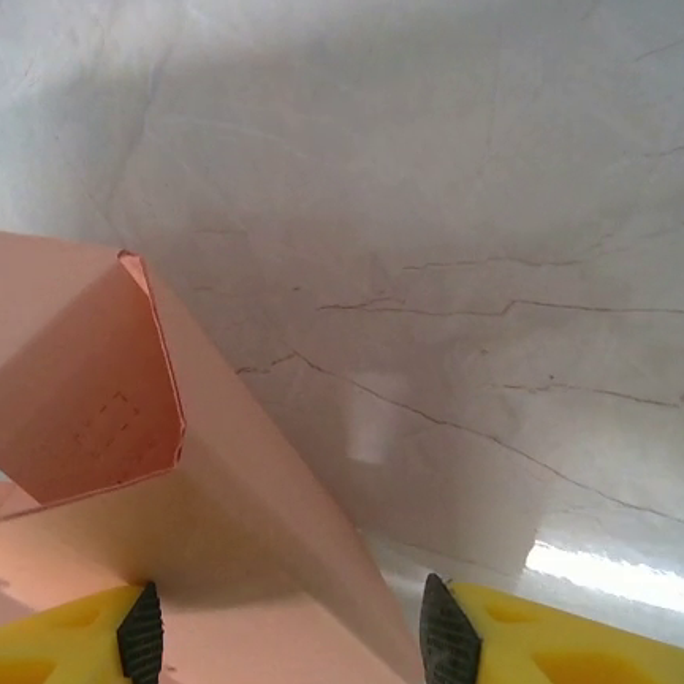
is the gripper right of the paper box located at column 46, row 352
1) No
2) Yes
2
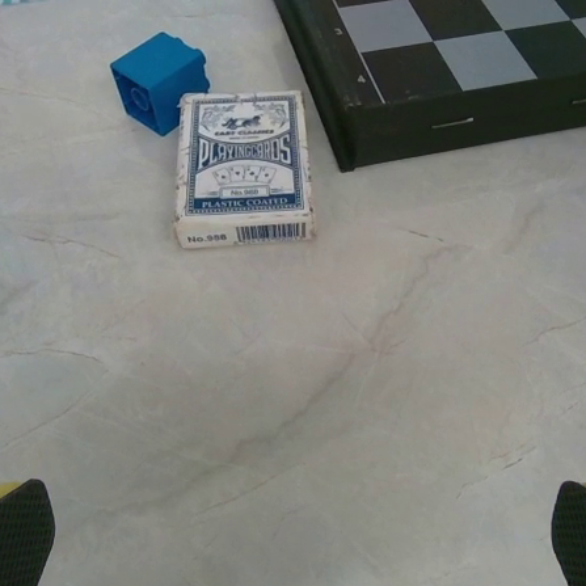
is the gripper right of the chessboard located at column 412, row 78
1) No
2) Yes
1
